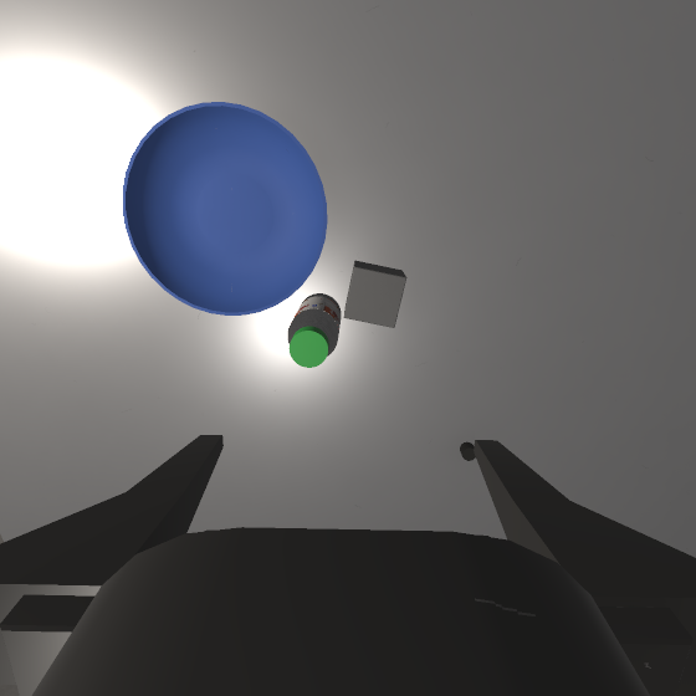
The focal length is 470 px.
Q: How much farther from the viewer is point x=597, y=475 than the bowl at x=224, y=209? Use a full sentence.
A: Relative to the camera, point x=597, y=475 is deeper than the bowl at x=224, y=209 by 8.2 centimetres.
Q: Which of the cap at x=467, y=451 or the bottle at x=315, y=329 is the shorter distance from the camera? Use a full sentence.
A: Of the cap at x=467, y=451 and the bottle at x=315, y=329, the lower depth value goes to the bottle.
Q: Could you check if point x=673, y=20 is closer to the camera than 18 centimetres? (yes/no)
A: no
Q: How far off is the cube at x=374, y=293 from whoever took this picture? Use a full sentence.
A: The range from the camera to the cube at x=374, y=293 is 42.0 centimetres.
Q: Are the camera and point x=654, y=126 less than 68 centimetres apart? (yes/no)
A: yes
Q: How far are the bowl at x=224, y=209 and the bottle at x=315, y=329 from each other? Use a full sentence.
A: distance from the bowl at x=224, y=209 to the bottle at x=315, y=329 is roughly 16.6 centimetres
